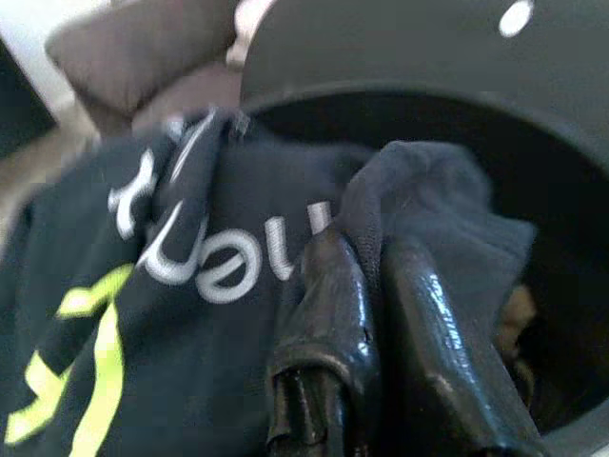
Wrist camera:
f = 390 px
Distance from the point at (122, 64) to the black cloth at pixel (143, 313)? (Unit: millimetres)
884
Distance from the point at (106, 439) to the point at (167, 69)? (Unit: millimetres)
927
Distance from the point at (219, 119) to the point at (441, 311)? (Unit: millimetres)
114
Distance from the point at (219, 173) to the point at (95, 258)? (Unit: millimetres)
48
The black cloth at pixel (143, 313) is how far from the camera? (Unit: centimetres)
9.5
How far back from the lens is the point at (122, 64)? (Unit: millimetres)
817
